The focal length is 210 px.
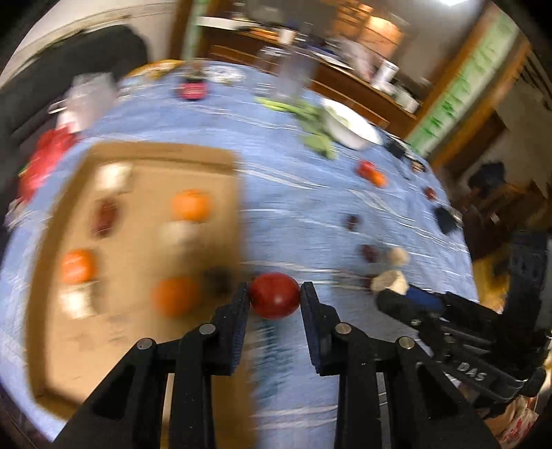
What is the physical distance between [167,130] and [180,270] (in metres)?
0.219

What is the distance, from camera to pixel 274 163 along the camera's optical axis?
311 mm

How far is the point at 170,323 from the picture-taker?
0.516ft

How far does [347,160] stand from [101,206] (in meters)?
0.417

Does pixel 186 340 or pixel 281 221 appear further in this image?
pixel 281 221

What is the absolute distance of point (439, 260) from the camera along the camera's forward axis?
13.76 inches

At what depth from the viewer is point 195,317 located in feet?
0.552

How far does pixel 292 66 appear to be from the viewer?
13.35 inches

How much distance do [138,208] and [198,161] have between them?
0.093 metres

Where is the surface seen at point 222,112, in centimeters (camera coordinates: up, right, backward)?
(22.5, -10.0, -34.5)

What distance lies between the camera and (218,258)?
20.7 centimetres

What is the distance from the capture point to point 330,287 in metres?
0.235

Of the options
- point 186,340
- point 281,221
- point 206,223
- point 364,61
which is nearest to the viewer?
point 186,340

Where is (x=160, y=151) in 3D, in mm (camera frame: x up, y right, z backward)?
(99, -140, -218)

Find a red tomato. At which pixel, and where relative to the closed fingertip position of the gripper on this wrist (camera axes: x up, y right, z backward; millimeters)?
(274, 295), offset (0, 0, 15)

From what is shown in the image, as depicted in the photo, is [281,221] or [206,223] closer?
[206,223]

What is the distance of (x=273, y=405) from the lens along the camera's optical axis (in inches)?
5.87

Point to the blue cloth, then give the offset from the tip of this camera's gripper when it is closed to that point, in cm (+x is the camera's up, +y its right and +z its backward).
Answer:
(311, 207), offset (6.9, 4.8, -15.3)

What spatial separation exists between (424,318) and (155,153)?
12.34 inches
